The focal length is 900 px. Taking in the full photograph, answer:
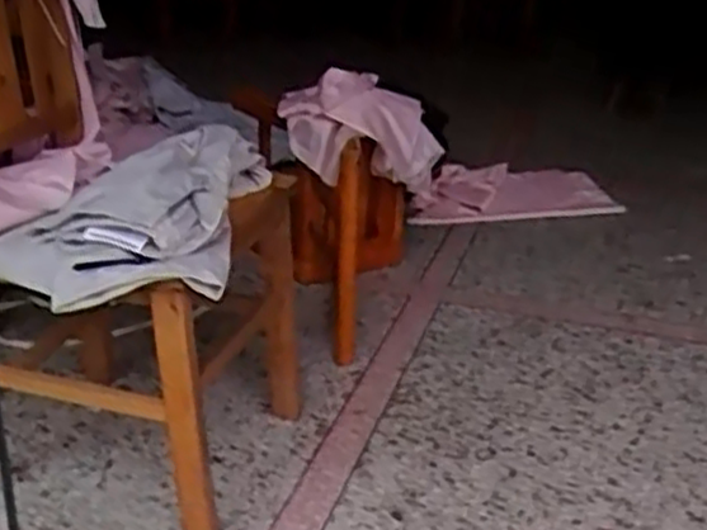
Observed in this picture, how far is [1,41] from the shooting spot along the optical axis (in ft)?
3.84

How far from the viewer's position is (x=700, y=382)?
1556mm

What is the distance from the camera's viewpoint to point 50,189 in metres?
1.15

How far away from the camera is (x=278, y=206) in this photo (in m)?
1.27

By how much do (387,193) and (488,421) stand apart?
607mm

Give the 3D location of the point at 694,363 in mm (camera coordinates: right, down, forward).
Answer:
(609, 175, 1600)

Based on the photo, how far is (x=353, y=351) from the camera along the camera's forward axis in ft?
5.13

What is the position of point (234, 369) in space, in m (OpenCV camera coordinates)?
(-0.205, 0.180, 1.542)

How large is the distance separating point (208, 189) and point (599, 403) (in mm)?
769

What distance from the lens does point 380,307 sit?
1758 millimetres

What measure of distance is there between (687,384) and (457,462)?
1.529 feet

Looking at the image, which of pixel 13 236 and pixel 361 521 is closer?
pixel 13 236

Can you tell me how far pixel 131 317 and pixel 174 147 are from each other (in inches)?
18.65

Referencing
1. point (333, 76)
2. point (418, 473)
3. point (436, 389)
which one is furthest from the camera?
point (333, 76)

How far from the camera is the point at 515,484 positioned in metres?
1.31

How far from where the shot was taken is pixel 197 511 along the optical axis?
1.20 m

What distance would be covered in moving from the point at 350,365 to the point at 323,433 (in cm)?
17.4

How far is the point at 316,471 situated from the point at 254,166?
0.46 metres

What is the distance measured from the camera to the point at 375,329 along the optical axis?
1729 millimetres

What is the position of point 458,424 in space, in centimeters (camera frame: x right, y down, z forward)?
(16.8, 25.5, 143.4)

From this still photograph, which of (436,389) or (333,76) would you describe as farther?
(333,76)

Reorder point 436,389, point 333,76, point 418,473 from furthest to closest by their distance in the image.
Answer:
point 333,76, point 436,389, point 418,473

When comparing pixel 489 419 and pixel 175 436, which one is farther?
pixel 489 419
